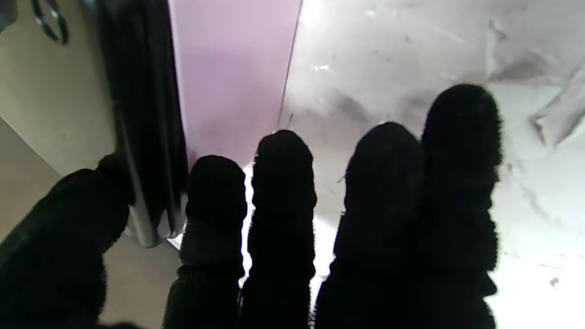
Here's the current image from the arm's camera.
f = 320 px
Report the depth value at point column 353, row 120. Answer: It's 133mm away.
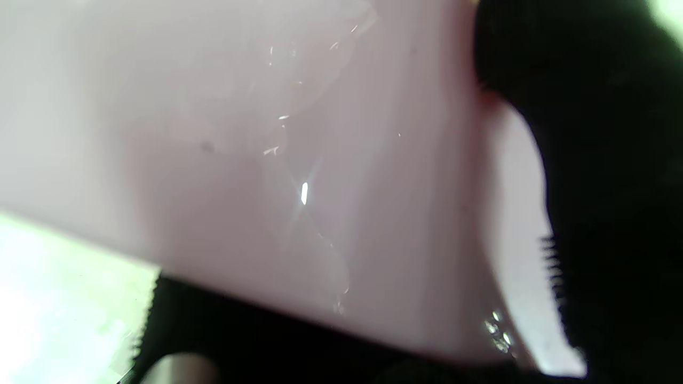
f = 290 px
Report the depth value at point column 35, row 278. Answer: It's 212mm away.
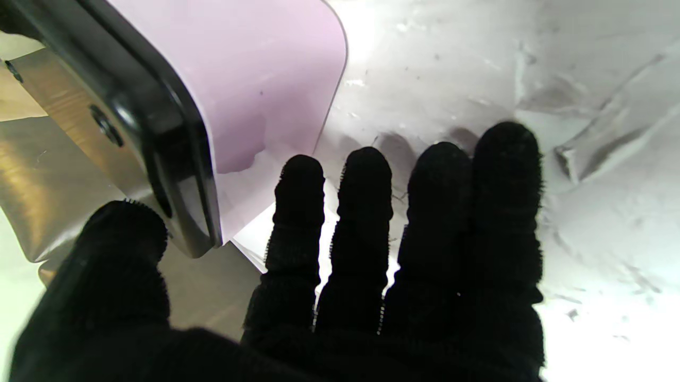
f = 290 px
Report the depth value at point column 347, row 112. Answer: It's 122mm away.
